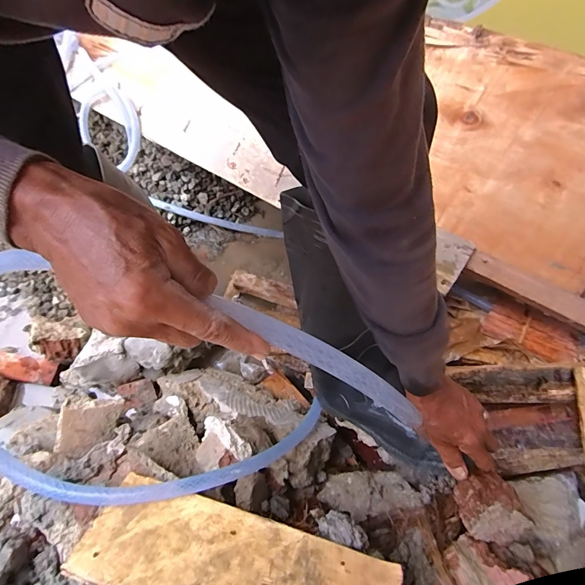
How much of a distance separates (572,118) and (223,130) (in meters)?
0.681

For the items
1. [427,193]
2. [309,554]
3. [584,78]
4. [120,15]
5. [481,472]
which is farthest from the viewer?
[584,78]

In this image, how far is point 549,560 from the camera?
1.422ft

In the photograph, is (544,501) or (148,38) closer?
(148,38)

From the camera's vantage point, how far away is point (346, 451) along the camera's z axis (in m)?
0.625

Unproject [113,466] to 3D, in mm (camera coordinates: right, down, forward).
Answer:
(-234, 227, 455)

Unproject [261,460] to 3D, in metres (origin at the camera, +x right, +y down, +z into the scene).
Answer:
(-0.043, 0.232, 0.480)

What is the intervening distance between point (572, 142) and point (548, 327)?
33.3cm

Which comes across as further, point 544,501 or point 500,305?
point 500,305

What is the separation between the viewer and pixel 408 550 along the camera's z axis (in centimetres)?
41.6

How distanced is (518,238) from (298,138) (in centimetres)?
62.2

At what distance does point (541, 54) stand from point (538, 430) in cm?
62.6

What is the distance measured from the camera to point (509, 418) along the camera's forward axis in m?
0.522

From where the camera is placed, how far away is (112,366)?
69.6cm

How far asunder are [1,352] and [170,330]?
82.9 cm

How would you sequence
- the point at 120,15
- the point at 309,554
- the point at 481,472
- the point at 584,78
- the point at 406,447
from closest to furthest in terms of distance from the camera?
the point at 120,15 → the point at 309,554 → the point at 481,472 → the point at 406,447 → the point at 584,78

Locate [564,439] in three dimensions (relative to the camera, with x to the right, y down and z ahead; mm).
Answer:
(361, 194, 461)

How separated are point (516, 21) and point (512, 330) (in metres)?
0.731

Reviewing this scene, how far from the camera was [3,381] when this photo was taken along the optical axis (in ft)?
2.534

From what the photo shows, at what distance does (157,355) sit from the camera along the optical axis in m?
0.714

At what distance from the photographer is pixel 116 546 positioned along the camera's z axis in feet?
1.230

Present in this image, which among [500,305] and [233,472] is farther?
[500,305]

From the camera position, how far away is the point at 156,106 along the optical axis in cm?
86.0
